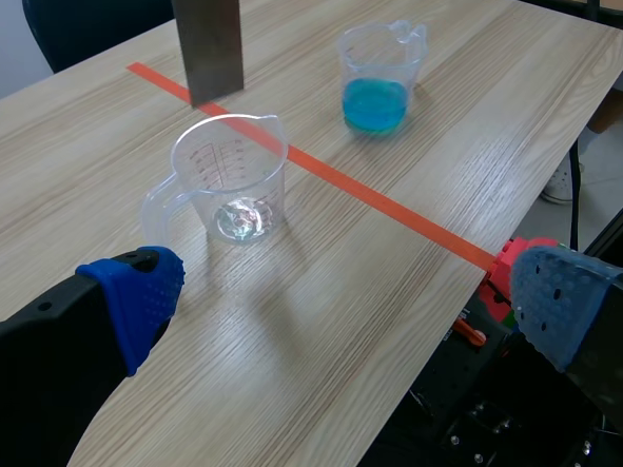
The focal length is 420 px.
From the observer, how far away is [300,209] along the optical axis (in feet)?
1.34

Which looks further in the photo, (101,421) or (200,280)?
(200,280)

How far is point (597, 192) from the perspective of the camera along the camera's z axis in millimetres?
1480

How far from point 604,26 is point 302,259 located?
633 mm

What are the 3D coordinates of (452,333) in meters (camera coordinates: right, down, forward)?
(0.194, 0.138, 0.563)

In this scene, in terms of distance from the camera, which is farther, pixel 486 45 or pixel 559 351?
pixel 486 45

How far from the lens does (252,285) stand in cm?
35.4

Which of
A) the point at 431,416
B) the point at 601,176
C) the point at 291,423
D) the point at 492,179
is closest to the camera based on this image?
the point at 291,423

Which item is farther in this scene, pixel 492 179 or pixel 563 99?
pixel 563 99

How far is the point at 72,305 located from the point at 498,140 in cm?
48.6

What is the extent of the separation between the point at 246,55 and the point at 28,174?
1.059 ft

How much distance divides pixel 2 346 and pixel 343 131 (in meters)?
0.45

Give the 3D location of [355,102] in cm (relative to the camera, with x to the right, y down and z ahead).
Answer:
(4.9, -14.3, 45.8)

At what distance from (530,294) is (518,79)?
54.6cm

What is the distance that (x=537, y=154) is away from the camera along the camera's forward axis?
45.7 centimetres

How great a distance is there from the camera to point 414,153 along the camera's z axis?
459mm

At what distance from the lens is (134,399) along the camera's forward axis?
29.4cm

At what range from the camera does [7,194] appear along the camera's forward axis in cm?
42.6

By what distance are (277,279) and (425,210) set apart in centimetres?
16.2

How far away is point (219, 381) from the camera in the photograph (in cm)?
30.2

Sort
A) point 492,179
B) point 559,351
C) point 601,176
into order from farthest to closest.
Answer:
point 601,176
point 492,179
point 559,351

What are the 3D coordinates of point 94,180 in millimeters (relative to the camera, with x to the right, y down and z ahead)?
(-229, -56, 438)

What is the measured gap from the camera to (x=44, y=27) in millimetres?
601
